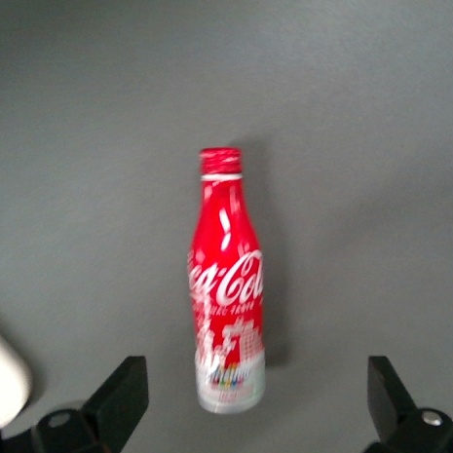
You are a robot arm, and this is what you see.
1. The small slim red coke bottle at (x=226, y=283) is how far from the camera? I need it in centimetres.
Approximately 23.1 cm
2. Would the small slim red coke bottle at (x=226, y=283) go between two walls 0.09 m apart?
Yes
